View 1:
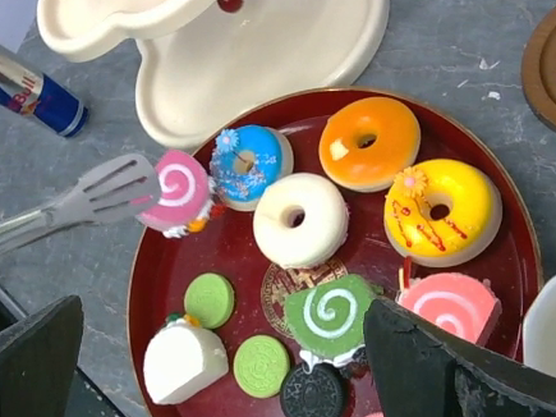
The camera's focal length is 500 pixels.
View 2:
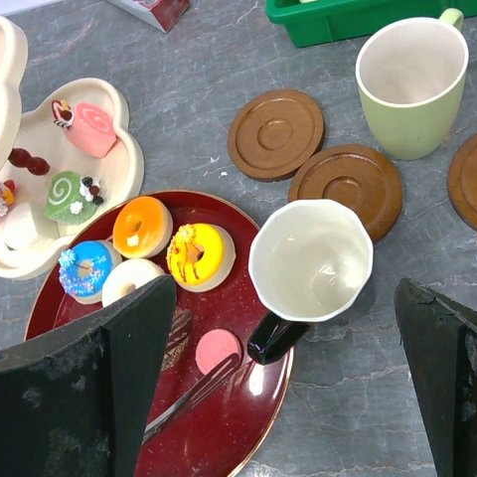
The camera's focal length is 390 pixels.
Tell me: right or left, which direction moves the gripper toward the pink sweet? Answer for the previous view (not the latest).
Right.
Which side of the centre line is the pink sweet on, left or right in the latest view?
Left.
